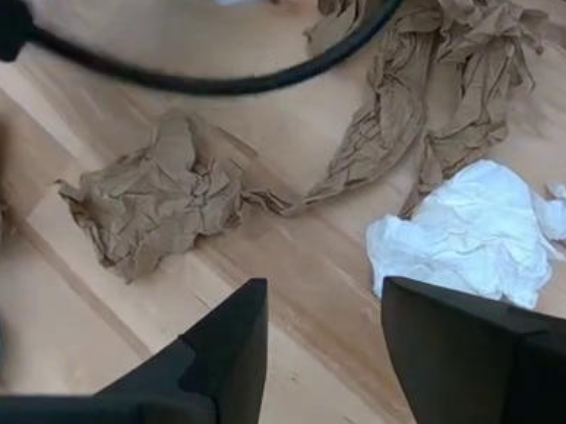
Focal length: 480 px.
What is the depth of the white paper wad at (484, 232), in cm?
18.0
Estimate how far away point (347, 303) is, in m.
0.207
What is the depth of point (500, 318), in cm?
6.9
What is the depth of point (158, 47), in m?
0.251
